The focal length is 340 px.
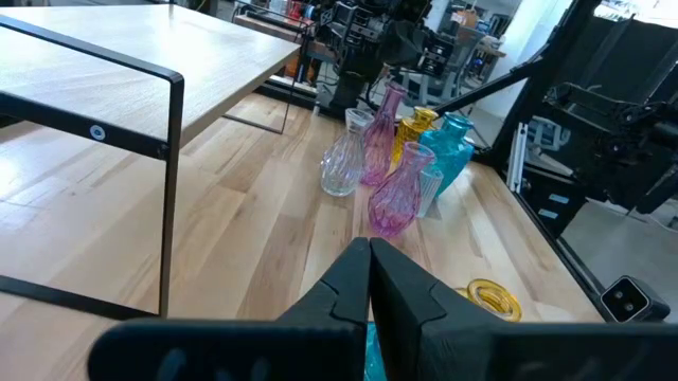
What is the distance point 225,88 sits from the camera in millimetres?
262

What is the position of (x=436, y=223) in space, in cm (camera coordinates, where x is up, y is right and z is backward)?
(-4.3, 13.5, -48.5)

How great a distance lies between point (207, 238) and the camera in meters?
0.328

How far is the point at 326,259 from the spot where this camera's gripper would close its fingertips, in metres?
0.251

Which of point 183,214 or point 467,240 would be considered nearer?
point 183,214

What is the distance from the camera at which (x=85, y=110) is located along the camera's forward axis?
0.561ft

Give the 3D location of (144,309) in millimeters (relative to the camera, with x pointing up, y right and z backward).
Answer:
(-85, -143, -248)

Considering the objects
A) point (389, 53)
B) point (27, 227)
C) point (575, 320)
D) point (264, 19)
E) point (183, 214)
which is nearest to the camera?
point (27, 227)

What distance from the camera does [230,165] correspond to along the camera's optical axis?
0.453m

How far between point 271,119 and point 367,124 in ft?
0.871

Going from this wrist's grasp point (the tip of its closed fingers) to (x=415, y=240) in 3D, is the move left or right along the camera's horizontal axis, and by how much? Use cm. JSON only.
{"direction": "right", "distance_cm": 8.4}

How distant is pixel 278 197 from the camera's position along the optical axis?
0.422m

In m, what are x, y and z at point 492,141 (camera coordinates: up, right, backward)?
(0.129, 0.373, -0.846)

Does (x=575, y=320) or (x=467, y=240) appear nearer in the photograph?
(x=575, y=320)

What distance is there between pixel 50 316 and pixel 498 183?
0.704 metres

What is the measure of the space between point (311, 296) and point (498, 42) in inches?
201.81

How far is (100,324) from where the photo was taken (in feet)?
0.753

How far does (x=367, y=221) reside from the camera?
0.436 metres

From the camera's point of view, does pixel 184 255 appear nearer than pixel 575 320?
Yes

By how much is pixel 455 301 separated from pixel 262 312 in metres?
0.239

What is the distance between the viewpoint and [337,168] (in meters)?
0.446

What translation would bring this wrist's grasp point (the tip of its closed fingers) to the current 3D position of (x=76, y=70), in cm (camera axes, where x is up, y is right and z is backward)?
(9.5, -17.3, -10.0)

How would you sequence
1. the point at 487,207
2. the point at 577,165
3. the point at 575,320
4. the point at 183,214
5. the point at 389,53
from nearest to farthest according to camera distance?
1. the point at 183,214
2. the point at 575,320
3. the point at 389,53
4. the point at 487,207
5. the point at 577,165

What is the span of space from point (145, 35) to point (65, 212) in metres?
0.178

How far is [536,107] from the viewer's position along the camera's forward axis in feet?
2.303

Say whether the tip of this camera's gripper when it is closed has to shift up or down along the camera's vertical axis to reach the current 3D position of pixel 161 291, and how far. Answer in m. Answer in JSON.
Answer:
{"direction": "down", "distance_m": 0.045}

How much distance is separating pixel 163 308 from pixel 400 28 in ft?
1.584
